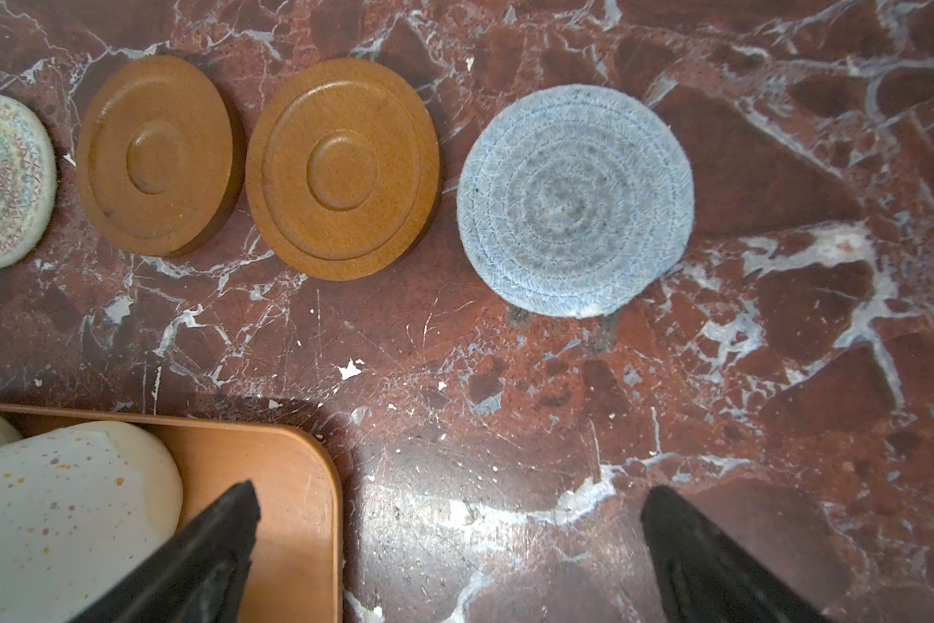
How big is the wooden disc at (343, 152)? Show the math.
True span: about 10.8 cm
Edge pixels: (343, 59), (343, 279)
Span in the image = 279 - 59 = 220 px
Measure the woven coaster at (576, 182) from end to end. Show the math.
True span: about 10.7 cm
Edge pixels: (480, 275), (665, 125)
Span in the image = sqrt((665 - 480)^2 + (275 - 125)^2) = 238 px
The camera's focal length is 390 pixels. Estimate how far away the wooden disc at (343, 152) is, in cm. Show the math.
Depth = focal length * true span / span in the image = 390 * 10.8 / 220 = 19.1 cm
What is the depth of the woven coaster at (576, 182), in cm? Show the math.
Depth = focal length * true span / span in the image = 390 * 10.7 / 238 = 17.5 cm
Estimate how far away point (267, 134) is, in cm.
21.3
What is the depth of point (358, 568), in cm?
21.0
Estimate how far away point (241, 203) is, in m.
0.228
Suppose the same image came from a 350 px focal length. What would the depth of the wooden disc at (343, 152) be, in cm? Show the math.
Depth = focal length * true span / span in the image = 350 * 10.8 / 220 = 17.2 cm
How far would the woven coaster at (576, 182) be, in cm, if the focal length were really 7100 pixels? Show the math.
Depth = focal length * true span / span in the image = 7100 * 10.7 / 238 = 319.2 cm
